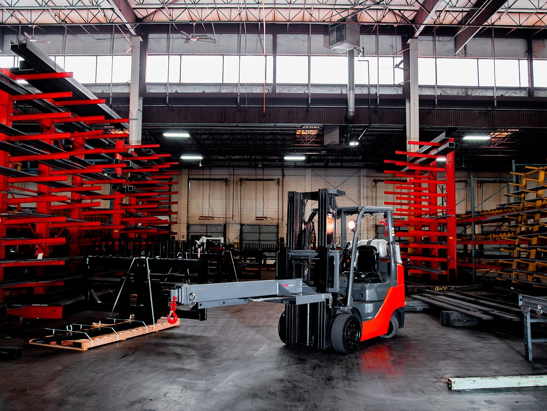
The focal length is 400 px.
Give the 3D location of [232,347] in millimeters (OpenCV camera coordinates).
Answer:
(-752, 2569, 7185)

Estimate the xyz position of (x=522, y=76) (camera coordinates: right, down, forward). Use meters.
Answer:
(13.23, -6.84, 21.10)

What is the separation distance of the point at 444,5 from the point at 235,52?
10336 millimetres

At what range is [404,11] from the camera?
19.9 meters

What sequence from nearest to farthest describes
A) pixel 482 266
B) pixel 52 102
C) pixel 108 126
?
pixel 52 102 → pixel 482 266 → pixel 108 126

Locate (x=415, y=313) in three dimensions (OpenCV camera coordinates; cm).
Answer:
(393, 298, 1097)

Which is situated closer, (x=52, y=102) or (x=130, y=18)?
(x=52, y=102)

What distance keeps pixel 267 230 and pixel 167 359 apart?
73.5 feet

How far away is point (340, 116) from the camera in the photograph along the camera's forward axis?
65.2ft

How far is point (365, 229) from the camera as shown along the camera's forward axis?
28.5 meters

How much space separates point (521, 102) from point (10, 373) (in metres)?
23.2

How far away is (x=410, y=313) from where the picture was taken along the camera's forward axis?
10.9 metres

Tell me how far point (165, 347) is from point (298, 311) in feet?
8.02

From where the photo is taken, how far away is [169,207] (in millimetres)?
26400

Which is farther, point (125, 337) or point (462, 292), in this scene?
point (462, 292)

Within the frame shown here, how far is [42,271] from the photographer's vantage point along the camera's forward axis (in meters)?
10.6

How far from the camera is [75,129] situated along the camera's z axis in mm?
11880

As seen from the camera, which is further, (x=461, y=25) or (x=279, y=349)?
(x=461, y=25)

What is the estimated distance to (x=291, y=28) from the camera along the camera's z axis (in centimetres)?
2099

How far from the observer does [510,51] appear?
21.1 m

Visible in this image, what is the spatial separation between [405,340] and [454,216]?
7.17m

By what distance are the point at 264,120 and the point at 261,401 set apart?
54.2 feet

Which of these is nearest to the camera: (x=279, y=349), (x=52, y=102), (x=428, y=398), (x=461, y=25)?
(x=428, y=398)
